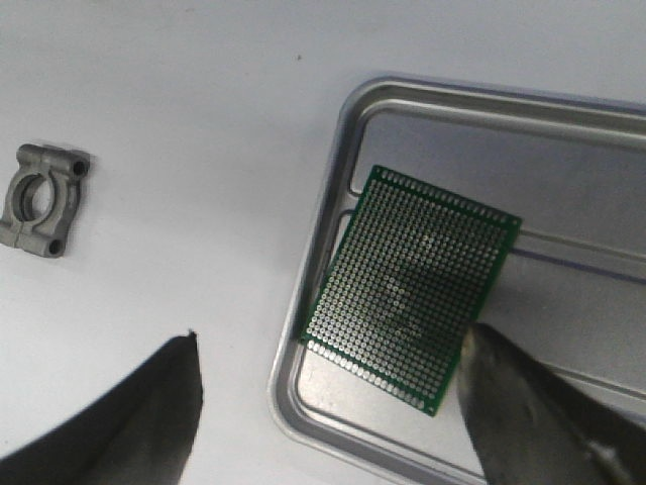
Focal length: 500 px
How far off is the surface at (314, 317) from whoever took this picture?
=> 20.7 cm
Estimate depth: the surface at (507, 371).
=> 9.0 cm
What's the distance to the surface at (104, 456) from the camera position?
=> 7.0 cm
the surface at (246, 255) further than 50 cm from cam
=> Nope
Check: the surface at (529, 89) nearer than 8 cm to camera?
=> Nope
